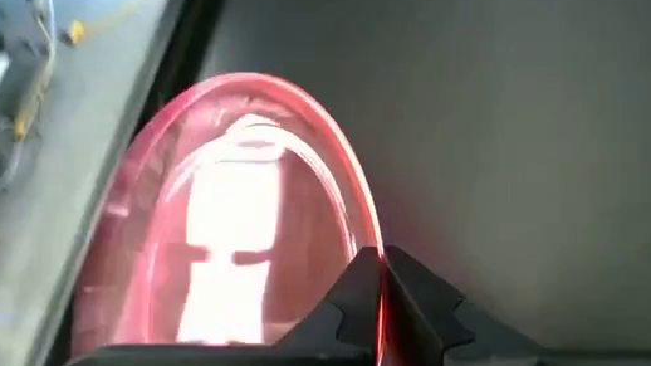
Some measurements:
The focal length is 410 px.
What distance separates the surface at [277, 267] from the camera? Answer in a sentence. The camera's distance to the surface at [277, 267] comes out to 0.162 metres.
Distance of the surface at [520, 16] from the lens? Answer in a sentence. From the lens, the surface at [520, 16] is about 0.157 metres away.
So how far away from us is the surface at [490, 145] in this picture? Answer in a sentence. Looking through the camera, the surface at [490, 145] is about 0.146 metres away.
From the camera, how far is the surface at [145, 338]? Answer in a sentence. The distance between the lens and the surface at [145, 338] is 0.175 metres.
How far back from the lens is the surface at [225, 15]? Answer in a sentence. The range from the camera to the surface at [225, 15] is 0.260 metres.
